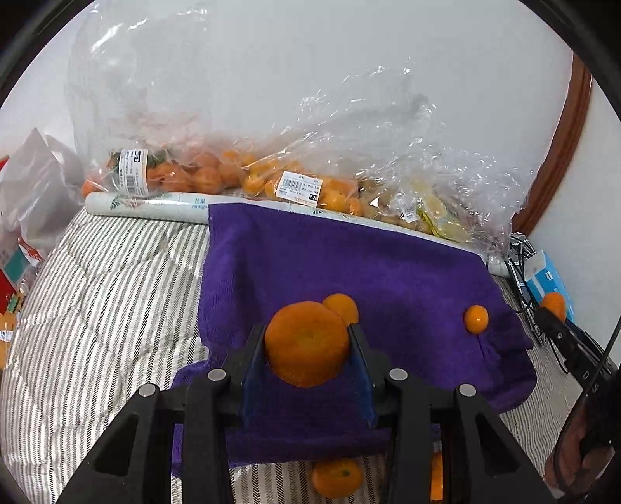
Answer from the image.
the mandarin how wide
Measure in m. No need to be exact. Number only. 0.04
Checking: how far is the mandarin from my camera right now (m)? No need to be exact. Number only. 0.10
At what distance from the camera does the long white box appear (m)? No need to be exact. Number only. 0.22
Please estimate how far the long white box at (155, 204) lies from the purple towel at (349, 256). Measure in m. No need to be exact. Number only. 0.22
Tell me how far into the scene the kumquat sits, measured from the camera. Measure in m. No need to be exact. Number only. 0.21
